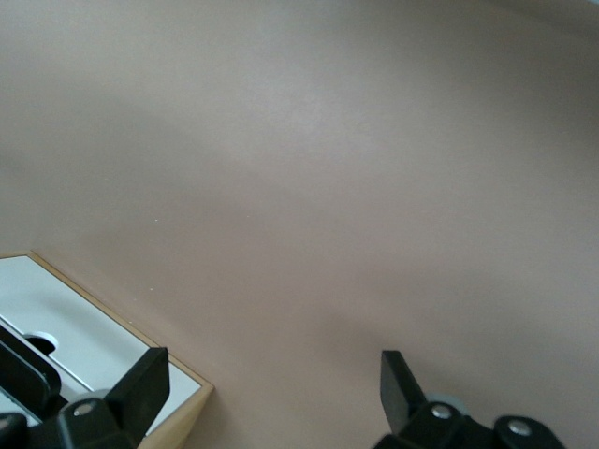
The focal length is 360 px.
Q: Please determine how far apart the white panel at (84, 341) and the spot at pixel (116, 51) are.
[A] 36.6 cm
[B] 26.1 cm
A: A
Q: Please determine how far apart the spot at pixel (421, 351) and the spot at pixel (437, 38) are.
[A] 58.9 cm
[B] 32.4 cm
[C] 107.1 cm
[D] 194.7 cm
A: B
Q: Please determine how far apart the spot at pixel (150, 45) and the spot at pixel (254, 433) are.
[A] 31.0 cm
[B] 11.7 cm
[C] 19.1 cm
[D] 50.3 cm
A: D
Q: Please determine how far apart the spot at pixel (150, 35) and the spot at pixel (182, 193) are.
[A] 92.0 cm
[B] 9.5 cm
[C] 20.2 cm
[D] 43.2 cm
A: C
